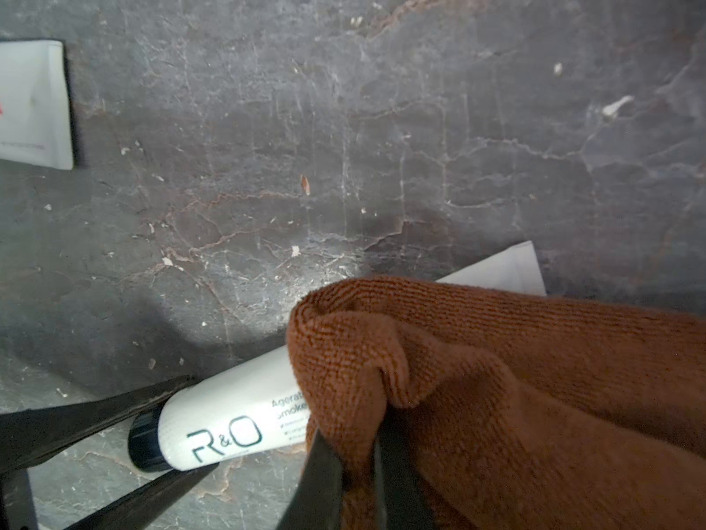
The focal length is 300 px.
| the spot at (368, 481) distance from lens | 7 cm |
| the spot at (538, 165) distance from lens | 10 cm |
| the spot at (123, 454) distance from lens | 18 cm |
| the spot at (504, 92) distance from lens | 9 cm |
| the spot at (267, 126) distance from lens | 11 cm |
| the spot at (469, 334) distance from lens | 9 cm |
